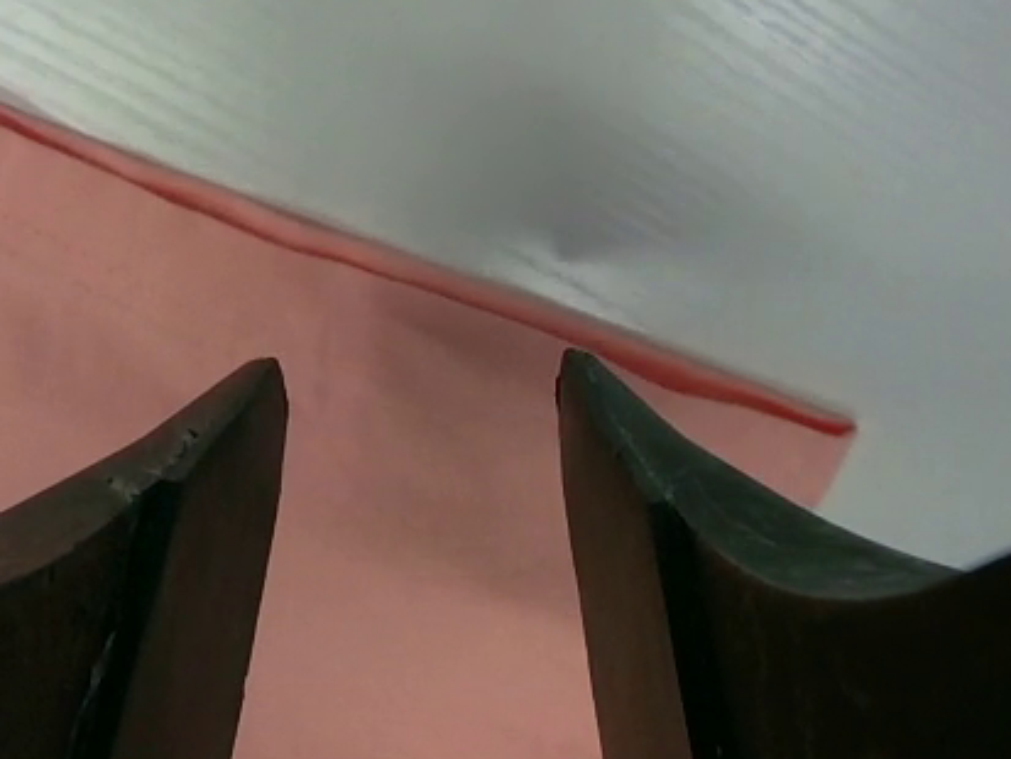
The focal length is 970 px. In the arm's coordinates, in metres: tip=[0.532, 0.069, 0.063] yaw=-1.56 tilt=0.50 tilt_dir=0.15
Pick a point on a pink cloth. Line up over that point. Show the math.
Pink cloth: pixel (40, 290)
Spot straight below the gripper: (438, 299)
Gap right in the picture ~ -0.075 m
Gap up in the picture ~ 0.000 m
Picture right, in the arm's axes = (cos(yaw), sin(yaw)) = (cos(-1.56), sin(-1.56)) = (0.011, -1.000)
Picture up, in the arm's axes = (-sin(yaw), cos(yaw)) = (1.000, 0.011)
Move = gap right * picture right + gap up * picture up = -0.075 * (0.011, -1.000) + 0.000 * (1.000, 0.011) = (-0.001, 0.075) m
Target = tip + move = (0.532, 0.069) + (-0.001, 0.075) = (0.531, 0.144) m
Distance to move = sqrt((-0.001)**2 + 0.075**2) = 0.075 m
Lined up before the move (within 0.02 m)? 0.075 >= 0.02, so no
